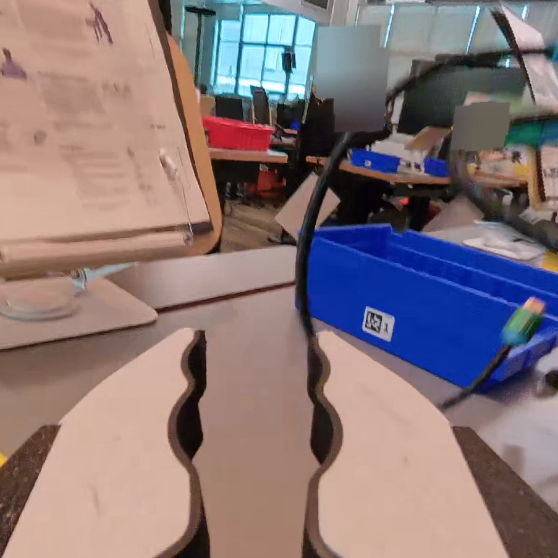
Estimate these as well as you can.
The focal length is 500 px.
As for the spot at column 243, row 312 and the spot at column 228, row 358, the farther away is the spot at column 243, row 312.
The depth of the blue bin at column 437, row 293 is 21 inches.
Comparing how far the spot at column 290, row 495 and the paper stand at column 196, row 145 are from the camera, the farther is the paper stand at column 196, row 145.
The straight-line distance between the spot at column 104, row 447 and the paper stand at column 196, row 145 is 21 inches.
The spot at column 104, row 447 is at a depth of 3 inches.
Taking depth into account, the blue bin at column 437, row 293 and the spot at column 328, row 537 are 19 inches apart.
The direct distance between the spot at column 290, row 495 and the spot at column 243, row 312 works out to 13 inches.
